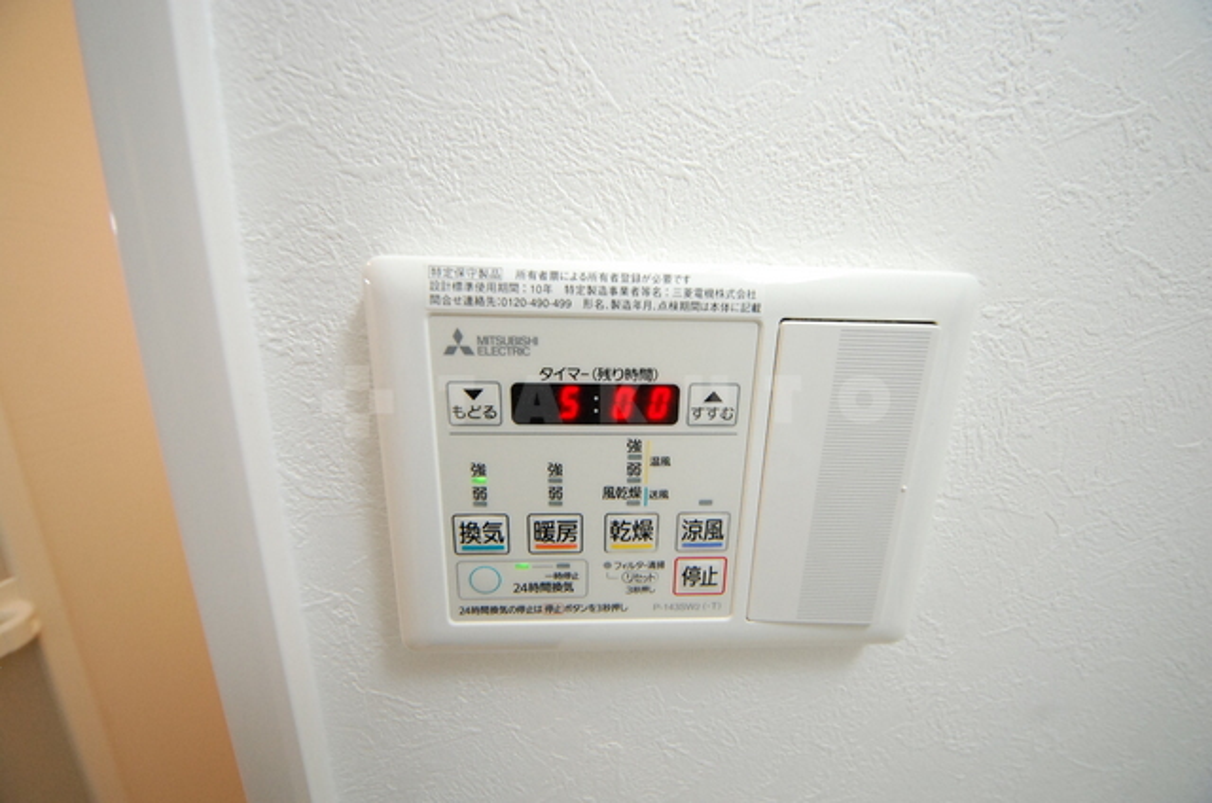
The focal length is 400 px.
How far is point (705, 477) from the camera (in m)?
0.118
